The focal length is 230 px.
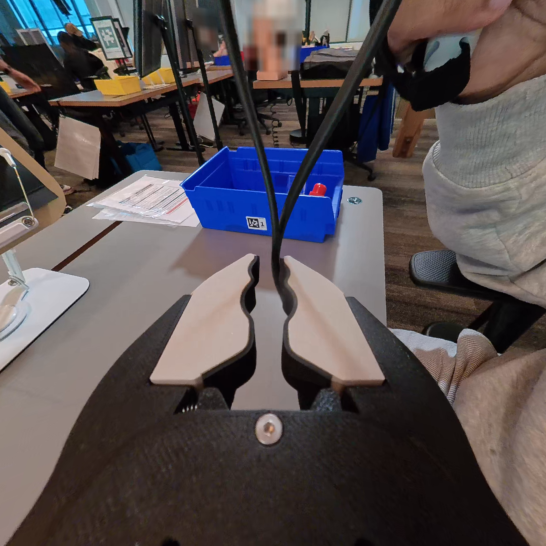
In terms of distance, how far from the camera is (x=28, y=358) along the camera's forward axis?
0.312 m

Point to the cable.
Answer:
(274,236)

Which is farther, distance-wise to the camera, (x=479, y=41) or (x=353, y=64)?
(x=479, y=41)

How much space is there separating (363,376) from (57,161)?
301.6 centimetres

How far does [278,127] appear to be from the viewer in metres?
3.473

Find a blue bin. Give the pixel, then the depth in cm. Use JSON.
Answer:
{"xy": [224, 204], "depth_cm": 43.1}

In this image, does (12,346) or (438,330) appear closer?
(12,346)

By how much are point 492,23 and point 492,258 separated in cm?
19.2

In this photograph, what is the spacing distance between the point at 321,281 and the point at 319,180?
0.506 metres

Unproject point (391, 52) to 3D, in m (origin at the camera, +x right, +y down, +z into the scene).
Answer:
(0.066, -0.123, 0.127)

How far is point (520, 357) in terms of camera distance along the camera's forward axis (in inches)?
10.39

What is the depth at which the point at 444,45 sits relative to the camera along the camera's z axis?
0.110 metres

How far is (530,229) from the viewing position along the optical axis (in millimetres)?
201

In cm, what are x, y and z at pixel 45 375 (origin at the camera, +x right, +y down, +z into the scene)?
(-29.3, 13.1, 29.4)

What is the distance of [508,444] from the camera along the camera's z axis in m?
0.212

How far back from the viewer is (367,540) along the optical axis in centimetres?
3.7

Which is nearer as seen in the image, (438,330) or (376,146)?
(438,330)

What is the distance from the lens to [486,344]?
340mm
